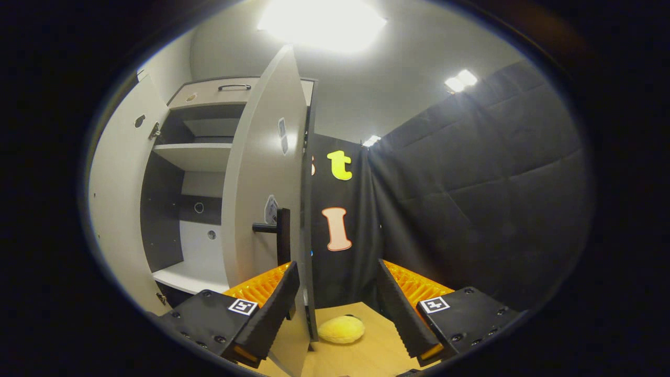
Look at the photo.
The point at <227, 159> is at a depth of 41 cm.
The 3D distance between the point at <227, 159> and the point at <369, 96> comes to 155 cm.
The vector from the point at <401, 92> to the point at <333, 161> has a length of 121 cm.
Looking at the point at <400, 180> and the point at <401, 92>, the camera sits closer to the point at <400, 180>.
